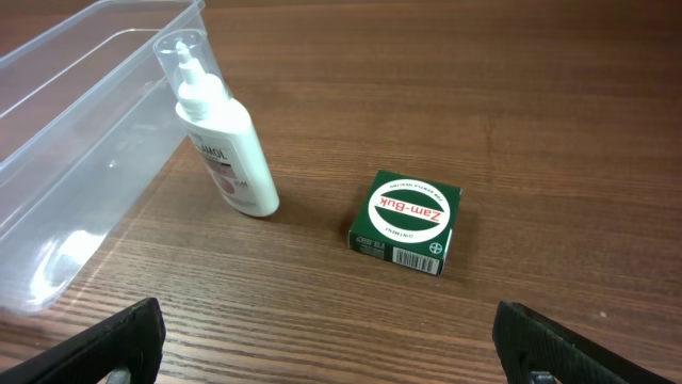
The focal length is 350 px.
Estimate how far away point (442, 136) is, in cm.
32.8
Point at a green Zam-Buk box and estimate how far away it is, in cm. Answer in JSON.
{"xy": [401, 229], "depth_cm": 23.4}
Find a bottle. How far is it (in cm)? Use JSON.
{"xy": [214, 116], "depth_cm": 21.0}
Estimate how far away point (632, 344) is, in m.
0.198
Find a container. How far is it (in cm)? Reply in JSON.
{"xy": [93, 132], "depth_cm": 25.0}
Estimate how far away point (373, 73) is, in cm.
41.2
